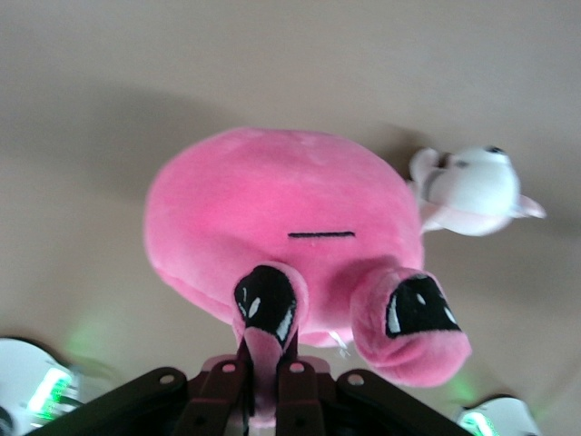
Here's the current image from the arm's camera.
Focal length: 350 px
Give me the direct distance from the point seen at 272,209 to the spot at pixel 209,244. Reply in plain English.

Going straight from the point seen at 272,209 to the spot at pixel 209,244 covers 0.038 m.

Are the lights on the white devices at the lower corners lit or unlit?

The lights are lit and glowing green.

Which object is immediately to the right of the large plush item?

A smaller, mostly white plush item

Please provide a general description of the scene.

A bright pink plush object with a black stitched line and two black-and-white patches is in the foreground, partly in front of a smaller white and pale pink plush item. Black mechanical parts extend across the bottom of the view, with white devices bearing green lights at the lower corners. The background is a plain beige surface with soft shadows.

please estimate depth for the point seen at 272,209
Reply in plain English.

The camera's distance to the point seen at 272,209 comes out to 0.179 m.

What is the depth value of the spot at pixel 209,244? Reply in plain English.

The spot at pixel 209,244 appears at a camera distance of 0.181 m.

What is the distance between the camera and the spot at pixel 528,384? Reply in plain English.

Relative to the camera, the spot at pixel 528,384 sits at a depth of 0.836 m.

